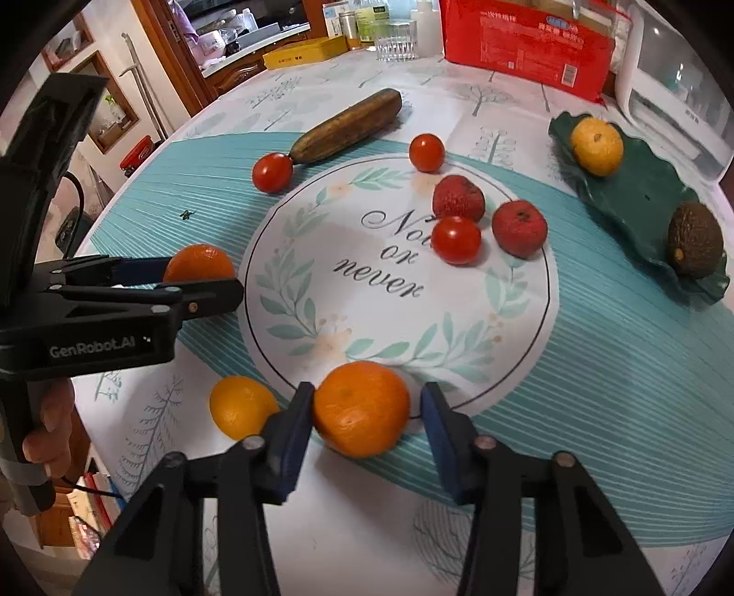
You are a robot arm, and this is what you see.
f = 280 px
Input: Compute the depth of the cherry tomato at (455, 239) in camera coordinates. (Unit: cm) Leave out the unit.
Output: 13.7
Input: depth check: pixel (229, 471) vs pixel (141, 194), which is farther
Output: pixel (141, 194)
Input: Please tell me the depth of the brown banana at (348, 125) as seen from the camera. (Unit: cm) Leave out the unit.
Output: 19.3
